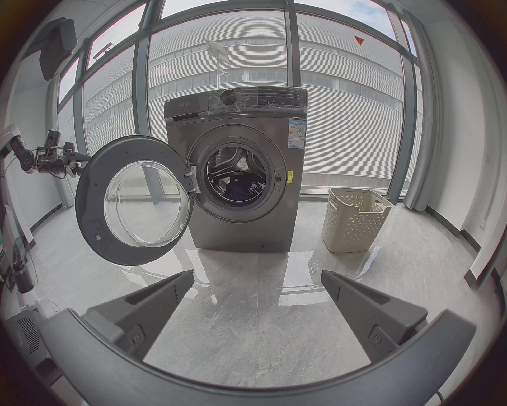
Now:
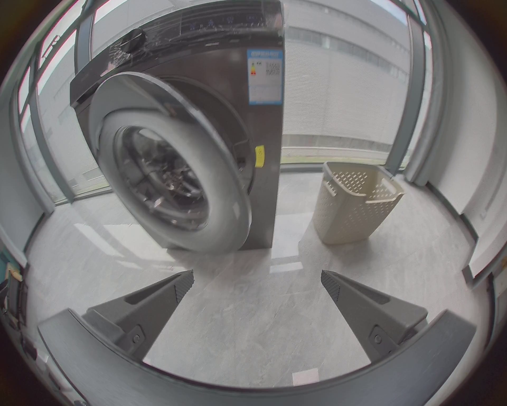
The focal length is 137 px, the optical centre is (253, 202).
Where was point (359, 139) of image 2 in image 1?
[361, 173]
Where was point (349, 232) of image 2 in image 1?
[350, 241]
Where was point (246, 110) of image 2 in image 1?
[285, 150]
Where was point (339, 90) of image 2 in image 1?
[342, 135]
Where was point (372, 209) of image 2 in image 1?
[366, 219]
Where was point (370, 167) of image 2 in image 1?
[366, 192]
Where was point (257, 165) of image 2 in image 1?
[288, 181]
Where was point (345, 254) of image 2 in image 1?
[349, 260]
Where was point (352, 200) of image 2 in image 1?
[349, 210]
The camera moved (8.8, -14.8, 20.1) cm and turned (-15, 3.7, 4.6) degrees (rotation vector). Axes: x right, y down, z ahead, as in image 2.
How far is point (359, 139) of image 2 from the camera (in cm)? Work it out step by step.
Same point in image 1: (361, 173)
Lens distortion: too large to triangulate
Depth ≈ 103.7 cm
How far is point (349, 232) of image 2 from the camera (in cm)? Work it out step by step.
Same point in image 1: (350, 241)
Lens distortion: too large to triangulate
Depth ≈ 57.0 cm
